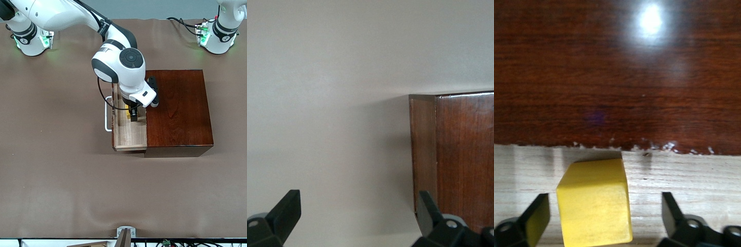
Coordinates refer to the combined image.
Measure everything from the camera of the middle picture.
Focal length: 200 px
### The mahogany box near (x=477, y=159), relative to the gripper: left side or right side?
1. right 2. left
1. right

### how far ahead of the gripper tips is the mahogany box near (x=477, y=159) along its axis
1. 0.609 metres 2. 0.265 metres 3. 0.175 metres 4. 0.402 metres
3. 0.175 metres

